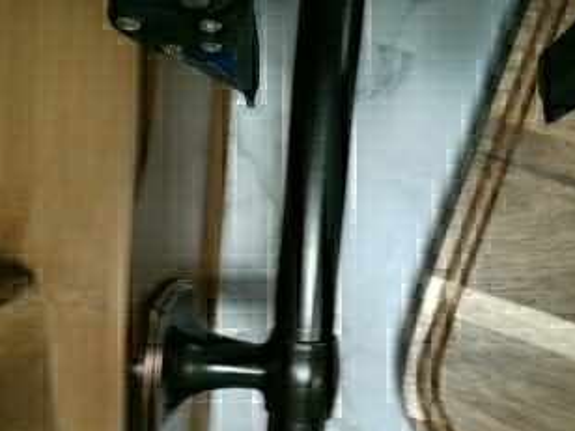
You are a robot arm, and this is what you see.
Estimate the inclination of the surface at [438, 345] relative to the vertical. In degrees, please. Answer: Approximately 85 degrees
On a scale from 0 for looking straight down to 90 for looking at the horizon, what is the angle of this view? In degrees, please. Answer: Approximately 6 degrees
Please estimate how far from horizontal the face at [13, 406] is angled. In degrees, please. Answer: Approximately 86 degrees
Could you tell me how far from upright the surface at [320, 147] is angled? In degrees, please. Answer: Approximately 85 degrees
